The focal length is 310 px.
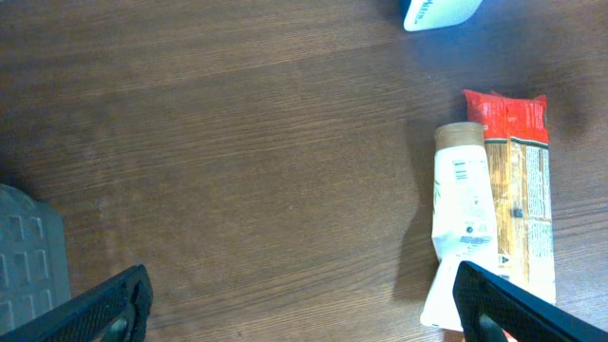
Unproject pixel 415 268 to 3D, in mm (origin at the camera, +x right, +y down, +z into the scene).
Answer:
(121, 106, 338)

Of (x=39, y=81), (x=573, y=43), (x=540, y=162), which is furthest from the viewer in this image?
(x=573, y=43)

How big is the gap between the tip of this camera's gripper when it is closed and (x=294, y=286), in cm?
25.3

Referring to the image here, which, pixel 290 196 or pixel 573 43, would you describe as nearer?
pixel 290 196

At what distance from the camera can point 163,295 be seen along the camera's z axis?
327 mm

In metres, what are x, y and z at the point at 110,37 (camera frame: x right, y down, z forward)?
(-0.240, -0.166, 0.376)

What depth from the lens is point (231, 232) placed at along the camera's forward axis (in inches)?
13.40

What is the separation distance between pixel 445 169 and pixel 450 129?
0.145 feet

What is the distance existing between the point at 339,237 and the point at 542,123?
0.263m

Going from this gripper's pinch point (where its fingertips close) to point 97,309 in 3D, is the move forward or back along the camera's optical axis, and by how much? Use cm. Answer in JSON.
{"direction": "back", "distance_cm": 2.0}

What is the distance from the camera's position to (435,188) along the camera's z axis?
0.334 m

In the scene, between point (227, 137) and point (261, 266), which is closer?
point (261, 266)

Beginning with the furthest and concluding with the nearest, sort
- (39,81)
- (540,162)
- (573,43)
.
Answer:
(573,43) > (39,81) > (540,162)

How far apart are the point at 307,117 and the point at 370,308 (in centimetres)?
22.4

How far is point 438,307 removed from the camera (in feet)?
0.995

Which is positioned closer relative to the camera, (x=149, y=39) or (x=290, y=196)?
(x=290, y=196)

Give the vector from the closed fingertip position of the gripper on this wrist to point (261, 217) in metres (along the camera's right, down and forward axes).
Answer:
(-0.048, 0.017, 0.249)

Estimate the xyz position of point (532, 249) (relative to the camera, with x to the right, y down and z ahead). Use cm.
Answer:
(22.9, 7.8, 30.8)

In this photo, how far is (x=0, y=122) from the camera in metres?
0.355

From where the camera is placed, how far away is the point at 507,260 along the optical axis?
306 millimetres

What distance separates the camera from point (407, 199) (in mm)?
351

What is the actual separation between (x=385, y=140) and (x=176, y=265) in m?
0.273

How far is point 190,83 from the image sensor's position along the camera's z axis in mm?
369

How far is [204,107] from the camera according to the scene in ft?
1.195

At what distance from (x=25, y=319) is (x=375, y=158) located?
355mm

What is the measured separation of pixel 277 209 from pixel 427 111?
0.700 ft

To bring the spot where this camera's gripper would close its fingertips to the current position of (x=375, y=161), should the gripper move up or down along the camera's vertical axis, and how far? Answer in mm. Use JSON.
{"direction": "up", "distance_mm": 46}
